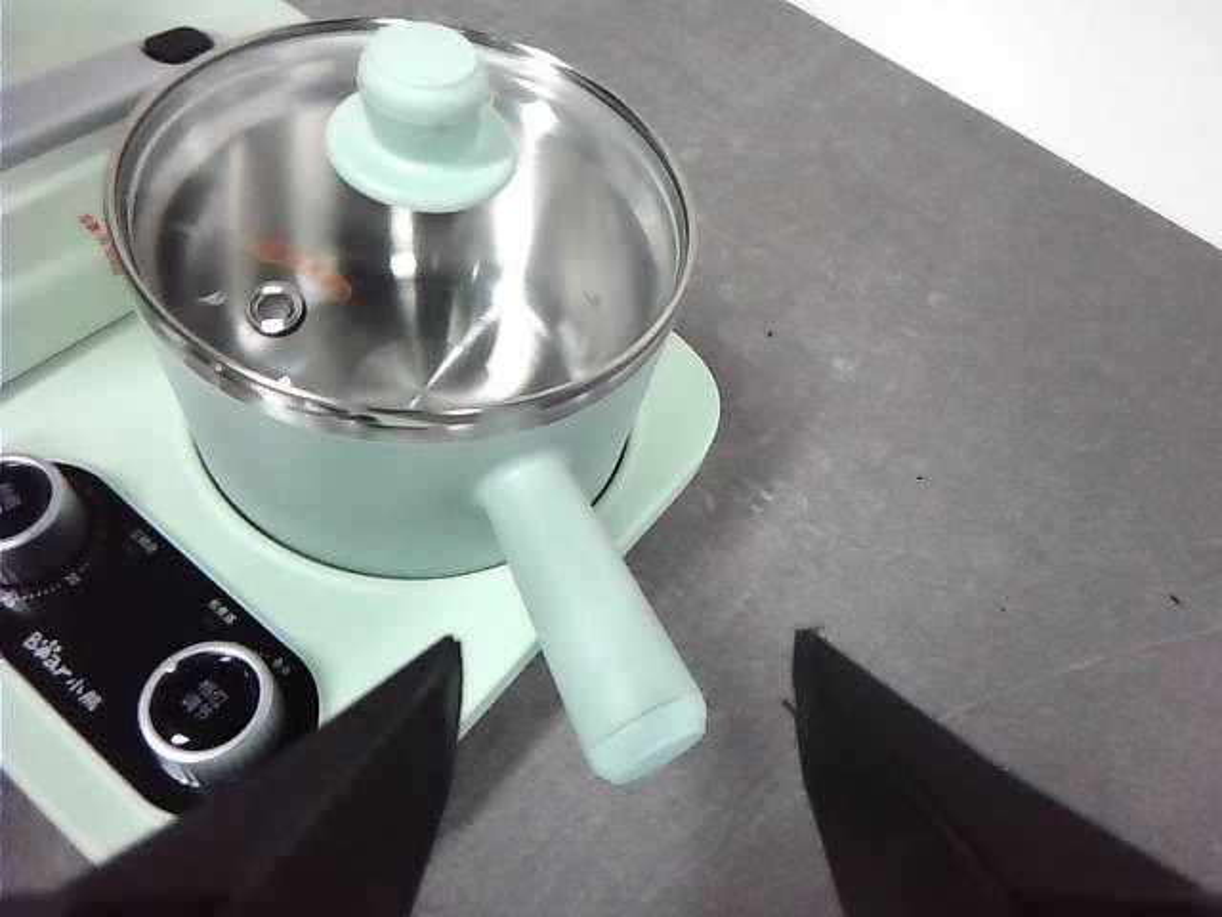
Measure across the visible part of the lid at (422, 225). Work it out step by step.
Actual span ≈ 15.3 cm
Endpoints: (107, 216), (689, 233)
Span in pixels = √((689 - 107)² + (233 - 216)²) = 582 px
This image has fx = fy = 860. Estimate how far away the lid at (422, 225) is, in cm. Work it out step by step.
Distance from the camera = focal length × actual span / span in pixels = 860 × 15.3 / 582 = 22.6 cm
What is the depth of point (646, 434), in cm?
32.6
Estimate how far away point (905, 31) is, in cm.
60.9
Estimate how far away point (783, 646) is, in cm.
34.9
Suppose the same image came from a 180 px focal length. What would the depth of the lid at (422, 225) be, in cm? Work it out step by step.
Distance from the camera = focal length × actual span / span in pixels = 180 × 15.3 / 582 = 4.7 cm
